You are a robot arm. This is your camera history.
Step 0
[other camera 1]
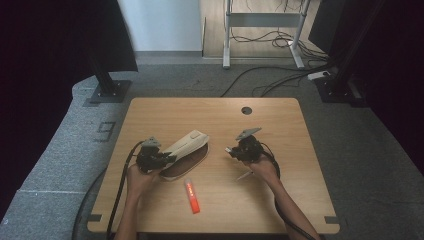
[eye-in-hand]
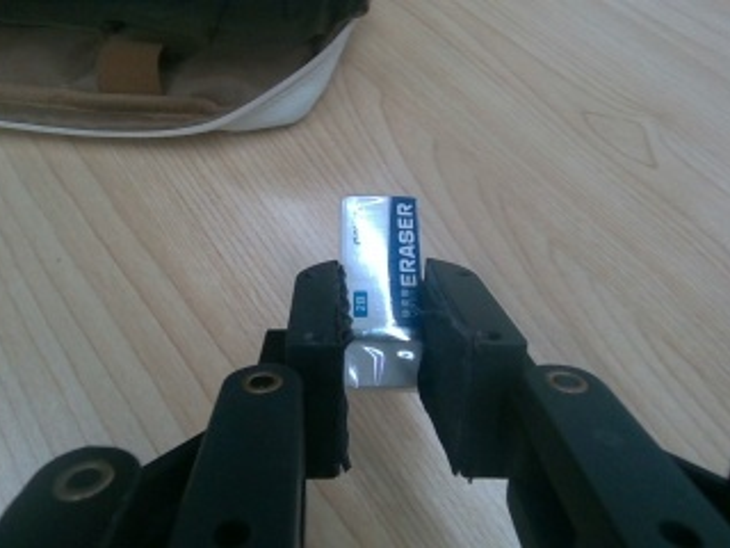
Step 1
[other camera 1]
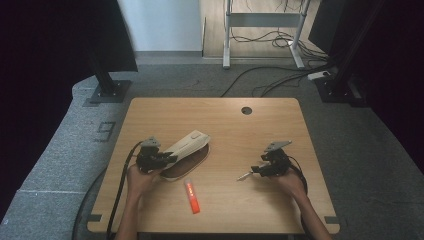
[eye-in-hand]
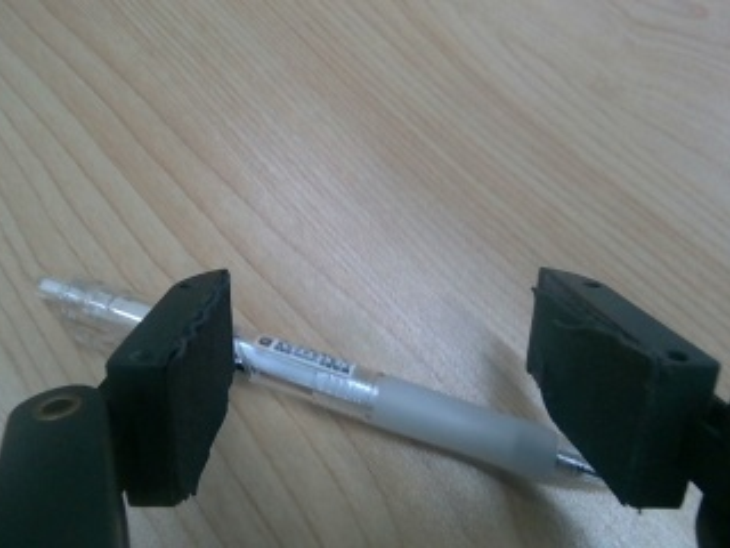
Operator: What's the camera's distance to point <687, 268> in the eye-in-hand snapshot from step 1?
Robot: Approximately 130 millimetres.
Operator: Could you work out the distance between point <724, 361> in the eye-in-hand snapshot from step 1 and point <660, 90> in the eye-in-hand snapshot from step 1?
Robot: That's roughly 84 millimetres.
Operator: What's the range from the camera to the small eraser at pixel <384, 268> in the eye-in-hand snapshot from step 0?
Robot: About 90 millimetres from the camera.
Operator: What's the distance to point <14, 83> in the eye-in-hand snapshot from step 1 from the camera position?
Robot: The camera is 171 millimetres from point <14, 83> in the eye-in-hand snapshot from step 1.
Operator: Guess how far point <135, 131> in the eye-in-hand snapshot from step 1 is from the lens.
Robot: 158 millimetres or so.
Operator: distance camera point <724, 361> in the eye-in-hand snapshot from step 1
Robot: 120 millimetres from the camera.
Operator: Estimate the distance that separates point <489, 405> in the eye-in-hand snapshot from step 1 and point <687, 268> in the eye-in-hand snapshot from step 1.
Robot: I get 63 millimetres.
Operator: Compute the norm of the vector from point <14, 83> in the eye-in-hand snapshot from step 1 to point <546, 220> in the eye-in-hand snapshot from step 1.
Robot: Straight line: 186 millimetres.
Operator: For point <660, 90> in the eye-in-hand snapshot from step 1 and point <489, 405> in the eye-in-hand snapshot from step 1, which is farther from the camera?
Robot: Point <660, 90> in the eye-in-hand snapshot from step 1 is further away.
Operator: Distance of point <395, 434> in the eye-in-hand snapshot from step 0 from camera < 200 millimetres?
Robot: Yep.
